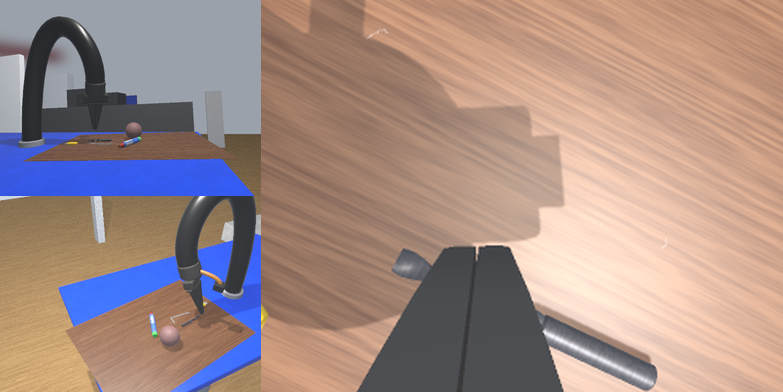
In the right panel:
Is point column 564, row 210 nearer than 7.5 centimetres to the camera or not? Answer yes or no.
no
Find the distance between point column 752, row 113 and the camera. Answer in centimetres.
16.7 centimetres
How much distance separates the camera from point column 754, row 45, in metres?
0.164 metres
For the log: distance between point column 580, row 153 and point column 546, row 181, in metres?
0.014 metres
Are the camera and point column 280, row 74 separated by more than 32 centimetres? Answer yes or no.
no
